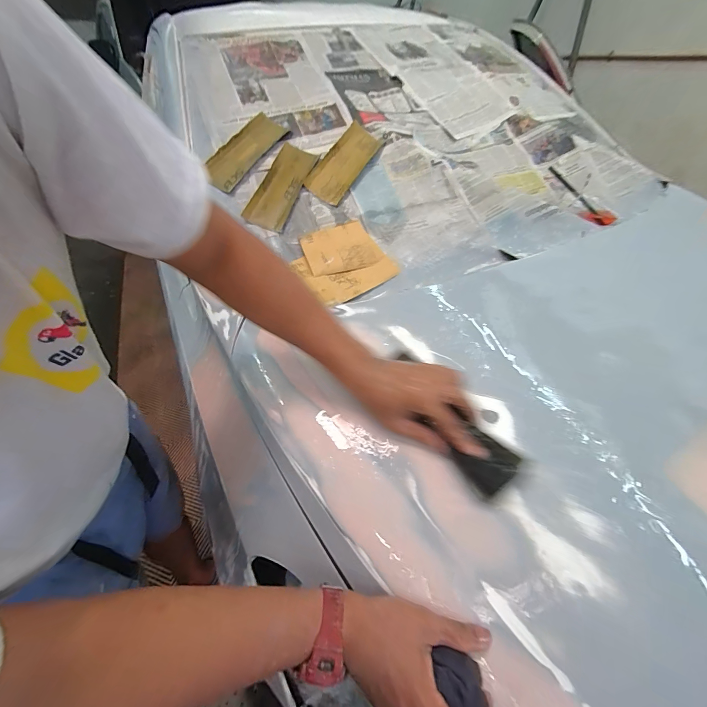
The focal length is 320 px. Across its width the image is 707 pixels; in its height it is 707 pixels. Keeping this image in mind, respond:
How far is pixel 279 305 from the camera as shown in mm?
373

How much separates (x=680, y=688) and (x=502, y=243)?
0.701 metres

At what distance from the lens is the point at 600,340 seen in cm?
51.8

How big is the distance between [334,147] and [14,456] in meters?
0.786

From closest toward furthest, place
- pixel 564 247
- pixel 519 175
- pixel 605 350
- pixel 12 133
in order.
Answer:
pixel 12 133 → pixel 605 350 → pixel 564 247 → pixel 519 175

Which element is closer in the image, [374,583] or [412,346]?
[374,583]

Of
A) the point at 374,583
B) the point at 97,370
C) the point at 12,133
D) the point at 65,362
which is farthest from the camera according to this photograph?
the point at 374,583

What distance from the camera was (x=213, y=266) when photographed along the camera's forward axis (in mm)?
348

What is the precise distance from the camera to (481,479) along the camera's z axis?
388 mm

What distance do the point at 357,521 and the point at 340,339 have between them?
8.58 inches

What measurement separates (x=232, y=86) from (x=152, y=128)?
0.754m

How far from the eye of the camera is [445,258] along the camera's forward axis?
2.271 feet

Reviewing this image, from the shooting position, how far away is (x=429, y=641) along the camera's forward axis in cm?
30.7

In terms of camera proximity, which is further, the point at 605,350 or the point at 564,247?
the point at 564,247

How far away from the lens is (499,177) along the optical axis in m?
0.817

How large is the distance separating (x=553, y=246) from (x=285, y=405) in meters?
0.661

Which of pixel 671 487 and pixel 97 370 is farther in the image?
pixel 671 487

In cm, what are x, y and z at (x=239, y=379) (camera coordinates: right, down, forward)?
(-17.6, 4.0, 49.2)

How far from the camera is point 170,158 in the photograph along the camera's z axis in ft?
0.841

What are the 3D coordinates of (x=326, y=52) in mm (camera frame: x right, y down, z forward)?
(-77, -843, 895)

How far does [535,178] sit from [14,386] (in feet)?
3.548

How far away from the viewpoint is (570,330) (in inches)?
20.82

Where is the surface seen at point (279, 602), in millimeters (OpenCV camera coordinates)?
(-70, 238, 305)
